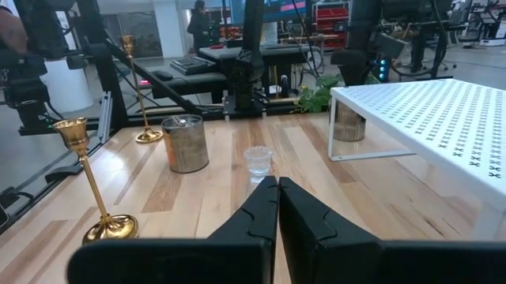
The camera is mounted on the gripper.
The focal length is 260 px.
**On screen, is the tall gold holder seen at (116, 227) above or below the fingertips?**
Below

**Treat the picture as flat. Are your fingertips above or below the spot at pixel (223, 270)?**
Above

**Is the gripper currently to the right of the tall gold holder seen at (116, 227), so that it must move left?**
Yes

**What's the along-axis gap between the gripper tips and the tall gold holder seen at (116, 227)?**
0.180 m

